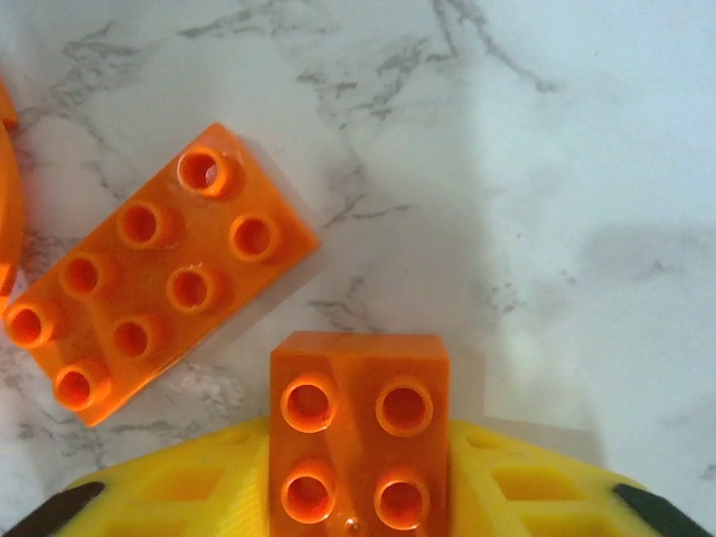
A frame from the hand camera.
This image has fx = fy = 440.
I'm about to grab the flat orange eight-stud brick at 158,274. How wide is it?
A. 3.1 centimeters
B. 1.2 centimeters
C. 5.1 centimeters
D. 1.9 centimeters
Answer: A
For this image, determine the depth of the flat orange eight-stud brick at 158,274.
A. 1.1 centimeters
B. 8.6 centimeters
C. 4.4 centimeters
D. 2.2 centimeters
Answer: B
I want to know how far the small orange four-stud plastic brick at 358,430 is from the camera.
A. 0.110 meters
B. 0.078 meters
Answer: B
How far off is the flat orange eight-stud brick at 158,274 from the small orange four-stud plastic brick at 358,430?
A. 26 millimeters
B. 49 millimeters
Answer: B
